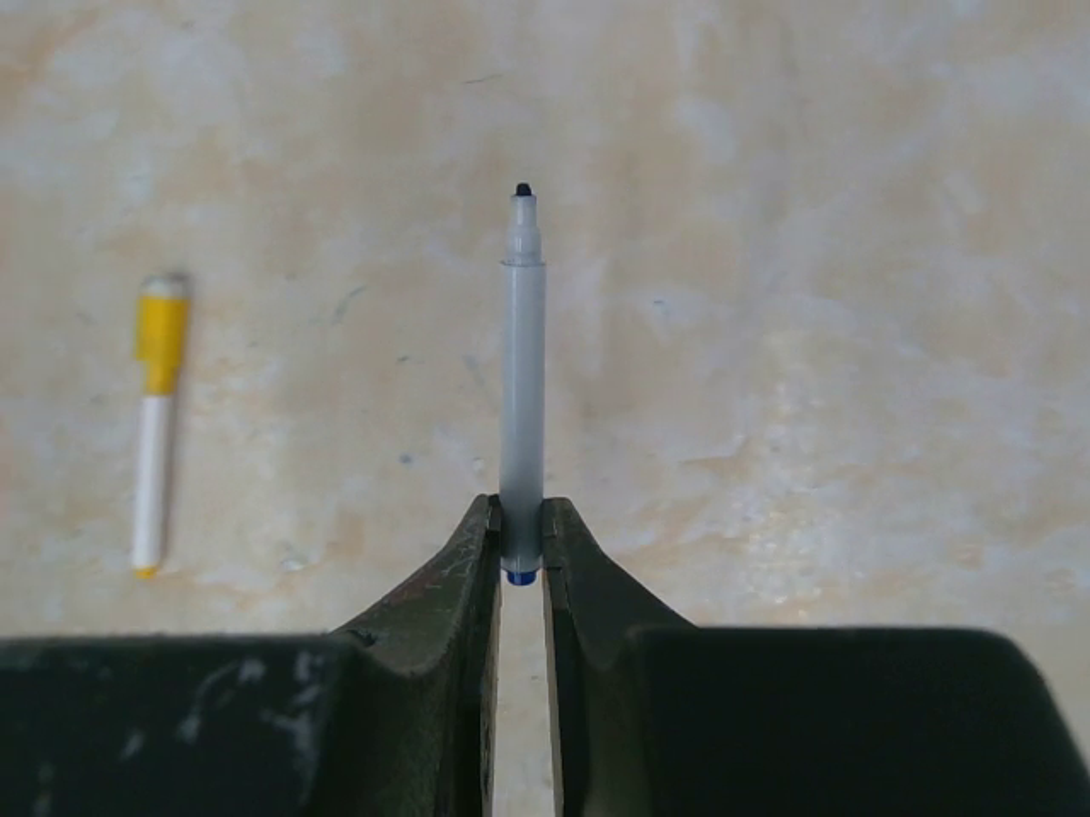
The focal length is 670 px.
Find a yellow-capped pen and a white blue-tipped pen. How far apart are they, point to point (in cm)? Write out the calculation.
Yellow-capped pen: at (164, 293), depth ≈ 23.1 cm
White blue-tipped pen: at (523, 268), depth ≈ 12.7 cm
Difference across the image ≈ 12.9 cm
Depth difference = 23.1 − 12.7 = 10.4 cm
Straight-line distance = √(difference across the image² + depth difference²) = √(12.9² + 10.4²) = 16.6 cm
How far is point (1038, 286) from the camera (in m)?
0.204
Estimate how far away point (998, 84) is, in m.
0.197
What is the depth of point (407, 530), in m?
0.243
